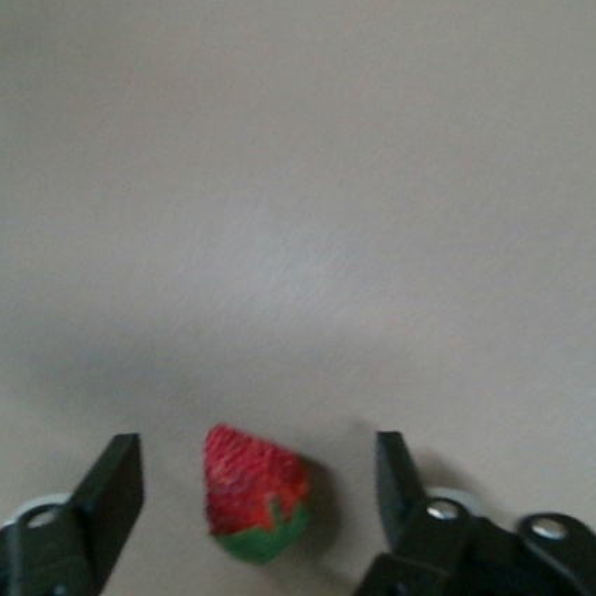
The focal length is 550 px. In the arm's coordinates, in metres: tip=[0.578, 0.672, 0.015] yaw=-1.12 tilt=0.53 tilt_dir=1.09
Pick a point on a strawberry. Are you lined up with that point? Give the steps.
Strawberry: at (255, 479)
Going straight down, the gripper lands at: (259, 458)
Error right in the picture ≈ 0.001 m
Error up in the picture ≈ -0.005 m
Picture right, in the arm's axes = (cos(yaw), sin(yaw)) = (cos(-1.12), sin(-1.12)) = (0.436, -0.900)
Picture up, in the arm's axes = (-sin(yaw), cos(yaw)) = (0.900, 0.436)
Move = error right × picture right + error up × picture up = 0.001 × (0.436, -0.900) + (-0.005) × (0.900, 0.436) = (-0.004, -0.003) m
New position = tip + move = (0.578, 0.672) + (-0.004, -0.003) = (0.574, 0.669) m
Distance to move = √((-0.004)² + (-0.003)²) = 0.005 m
Lined up (within 0.02 m)? 0.005 < 0.02, so yes
